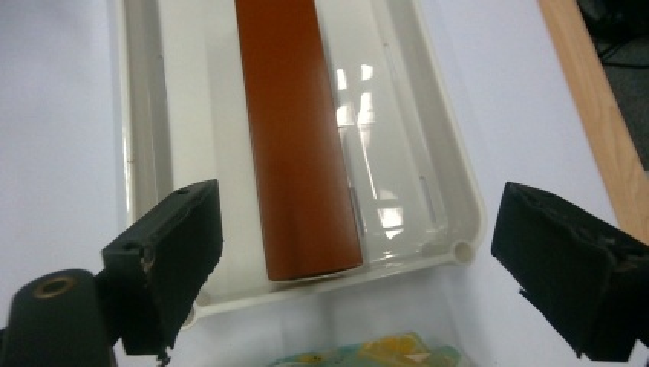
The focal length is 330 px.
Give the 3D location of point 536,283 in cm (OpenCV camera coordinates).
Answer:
(5.0, 2.4, 7.8)

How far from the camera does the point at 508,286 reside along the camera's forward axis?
244 millimetres

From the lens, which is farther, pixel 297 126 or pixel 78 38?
pixel 78 38

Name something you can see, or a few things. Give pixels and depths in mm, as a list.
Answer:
- long brown Oreo box (297, 138): 177 mm
- white tray (444, 190): 239 mm

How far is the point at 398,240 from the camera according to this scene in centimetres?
23.1

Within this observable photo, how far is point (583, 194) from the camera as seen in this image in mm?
277

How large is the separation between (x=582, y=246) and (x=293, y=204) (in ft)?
0.40

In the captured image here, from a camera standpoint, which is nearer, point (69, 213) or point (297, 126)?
point (297, 126)

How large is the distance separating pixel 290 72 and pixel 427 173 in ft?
0.42

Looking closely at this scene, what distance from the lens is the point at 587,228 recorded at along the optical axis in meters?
0.07

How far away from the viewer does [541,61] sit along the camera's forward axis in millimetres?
304

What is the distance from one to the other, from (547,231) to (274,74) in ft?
0.50

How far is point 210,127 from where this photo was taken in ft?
0.75

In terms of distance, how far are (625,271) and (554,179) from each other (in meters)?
0.26

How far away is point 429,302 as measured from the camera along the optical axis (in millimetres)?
228

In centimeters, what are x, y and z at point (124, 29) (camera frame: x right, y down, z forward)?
(-11.9, -9.2, 19.7)

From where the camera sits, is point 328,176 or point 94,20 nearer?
point 328,176

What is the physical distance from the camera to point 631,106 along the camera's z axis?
1.13 meters
